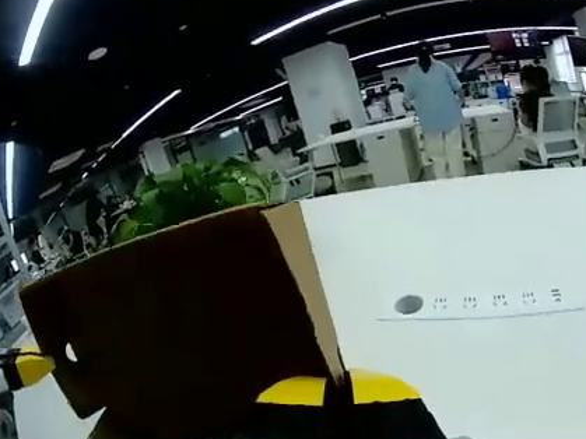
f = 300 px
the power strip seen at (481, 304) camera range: 315 mm
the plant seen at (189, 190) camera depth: 543 mm
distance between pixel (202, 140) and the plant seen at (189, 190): 5446 mm
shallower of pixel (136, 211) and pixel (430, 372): pixel (430, 372)
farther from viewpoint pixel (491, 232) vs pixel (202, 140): pixel (202, 140)
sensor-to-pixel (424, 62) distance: 2048 mm
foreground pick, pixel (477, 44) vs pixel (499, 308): pixel (499, 308)
